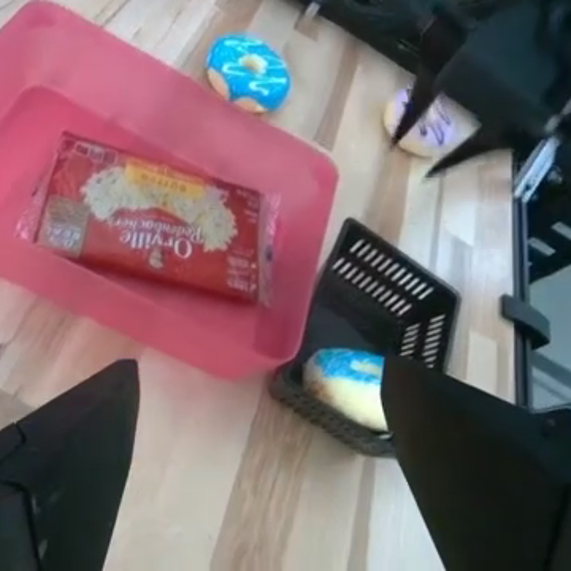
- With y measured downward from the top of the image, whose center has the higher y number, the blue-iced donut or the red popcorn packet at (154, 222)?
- the blue-iced donut
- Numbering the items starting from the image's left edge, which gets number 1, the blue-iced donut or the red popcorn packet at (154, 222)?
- the red popcorn packet
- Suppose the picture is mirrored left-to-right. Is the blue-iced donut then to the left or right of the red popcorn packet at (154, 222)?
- left
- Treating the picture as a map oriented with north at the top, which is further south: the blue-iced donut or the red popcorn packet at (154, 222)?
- the blue-iced donut
